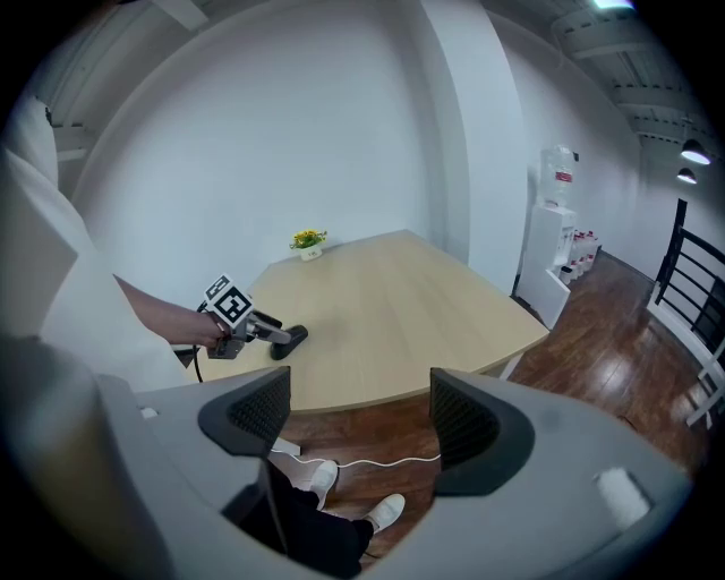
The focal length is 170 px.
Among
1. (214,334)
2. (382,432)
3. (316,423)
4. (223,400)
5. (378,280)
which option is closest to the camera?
(223,400)

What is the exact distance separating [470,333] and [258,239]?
1246 mm

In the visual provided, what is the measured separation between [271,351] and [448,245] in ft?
4.213

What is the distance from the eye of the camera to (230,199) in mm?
872

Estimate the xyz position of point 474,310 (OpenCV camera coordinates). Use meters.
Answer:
(0.273, 0.058, 0.378)

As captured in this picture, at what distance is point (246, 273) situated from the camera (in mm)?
1131

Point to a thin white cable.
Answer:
(384, 465)

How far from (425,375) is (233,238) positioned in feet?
4.367

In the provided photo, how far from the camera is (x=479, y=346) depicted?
0.297 metres

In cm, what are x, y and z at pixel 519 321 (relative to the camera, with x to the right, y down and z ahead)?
(35.9, 7.8, 31.0)

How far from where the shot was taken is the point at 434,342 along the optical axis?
0.335 metres

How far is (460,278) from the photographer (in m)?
0.505

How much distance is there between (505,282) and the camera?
1167mm

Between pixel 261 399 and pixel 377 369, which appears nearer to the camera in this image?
pixel 261 399

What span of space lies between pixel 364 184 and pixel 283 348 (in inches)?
38.93

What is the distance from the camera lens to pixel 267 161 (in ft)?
2.646

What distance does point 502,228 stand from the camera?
930 mm

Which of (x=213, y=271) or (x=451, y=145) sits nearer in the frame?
(x=451, y=145)
